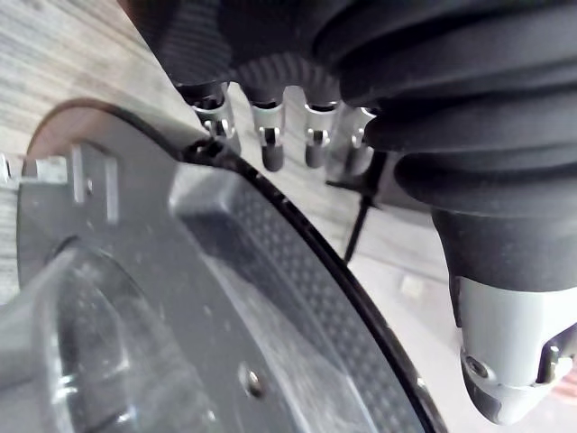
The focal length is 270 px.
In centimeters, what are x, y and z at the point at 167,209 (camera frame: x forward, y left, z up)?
(9.5, 4.5, 0.5)

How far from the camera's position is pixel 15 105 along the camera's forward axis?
0.41 meters

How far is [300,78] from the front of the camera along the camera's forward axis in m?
0.09

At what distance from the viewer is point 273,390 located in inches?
2.82

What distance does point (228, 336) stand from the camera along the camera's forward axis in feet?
0.27

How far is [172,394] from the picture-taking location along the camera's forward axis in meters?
0.13

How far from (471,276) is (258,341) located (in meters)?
0.06

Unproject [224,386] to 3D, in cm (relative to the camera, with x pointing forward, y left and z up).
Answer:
(8.2, 2.2, -5.0)

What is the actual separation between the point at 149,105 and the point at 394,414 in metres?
0.65

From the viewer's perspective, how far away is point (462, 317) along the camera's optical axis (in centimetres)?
8.3

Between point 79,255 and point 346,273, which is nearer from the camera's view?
point 346,273

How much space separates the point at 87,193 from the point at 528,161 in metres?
0.15

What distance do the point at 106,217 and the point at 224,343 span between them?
79 millimetres

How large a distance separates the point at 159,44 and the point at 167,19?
0.044ft

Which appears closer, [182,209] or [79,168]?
[182,209]

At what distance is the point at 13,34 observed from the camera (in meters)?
0.39

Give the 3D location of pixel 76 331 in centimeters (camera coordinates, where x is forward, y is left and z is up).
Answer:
(16.9, 13.6, -6.8)

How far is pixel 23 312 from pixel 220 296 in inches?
7.11

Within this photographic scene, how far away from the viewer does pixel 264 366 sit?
0.245ft

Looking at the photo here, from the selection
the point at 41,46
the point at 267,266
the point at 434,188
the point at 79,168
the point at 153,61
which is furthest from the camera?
the point at 153,61

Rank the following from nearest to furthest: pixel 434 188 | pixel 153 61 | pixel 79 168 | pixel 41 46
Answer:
pixel 434 188 < pixel 79 168 < pixel 41 46 < pixel 153 61

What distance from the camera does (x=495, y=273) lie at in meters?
0.07

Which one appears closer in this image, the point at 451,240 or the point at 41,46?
the point at 451,240
